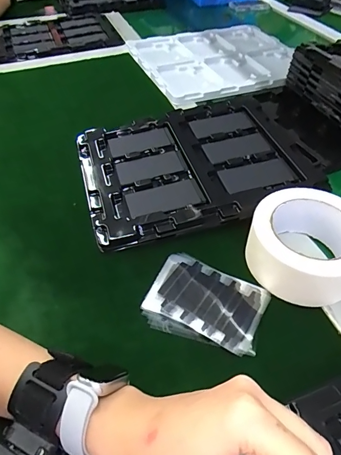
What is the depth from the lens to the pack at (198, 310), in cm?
34.2
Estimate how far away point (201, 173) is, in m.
0.466
